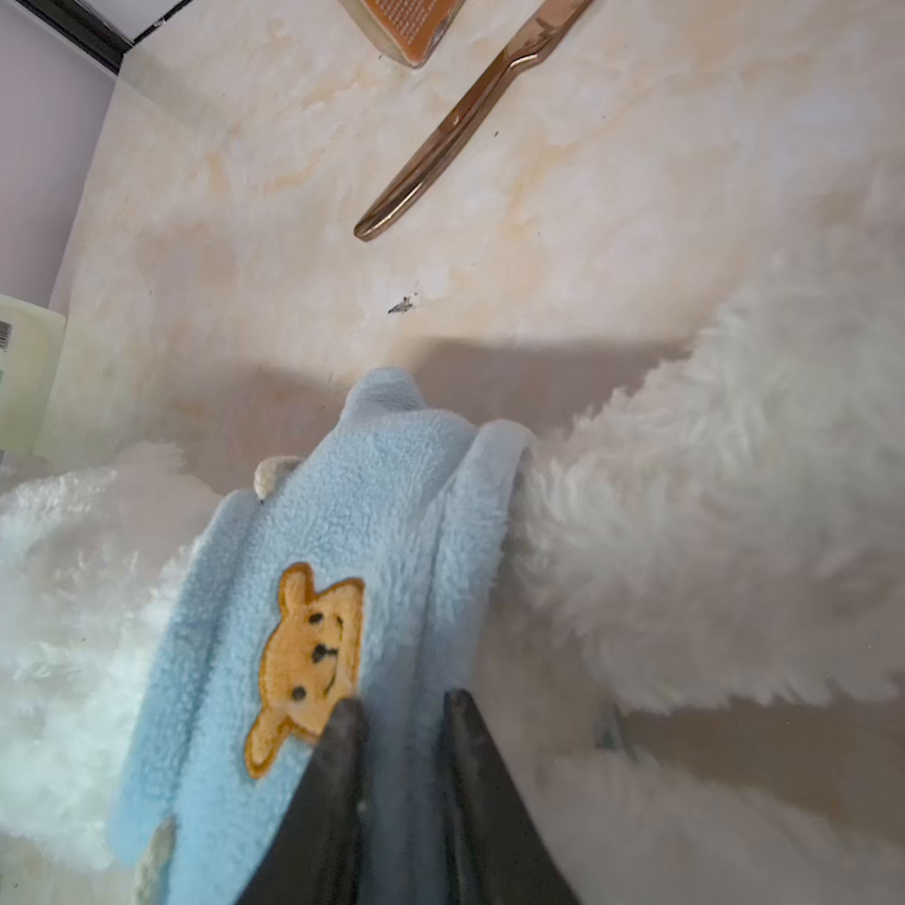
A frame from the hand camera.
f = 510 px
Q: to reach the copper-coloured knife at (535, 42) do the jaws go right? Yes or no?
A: yes
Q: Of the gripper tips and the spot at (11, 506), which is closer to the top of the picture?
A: the spot at (11, 506)
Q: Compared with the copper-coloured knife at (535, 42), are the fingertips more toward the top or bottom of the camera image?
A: bottom
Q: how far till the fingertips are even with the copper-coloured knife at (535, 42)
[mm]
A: 191
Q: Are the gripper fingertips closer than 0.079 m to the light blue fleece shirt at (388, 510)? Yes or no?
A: yes
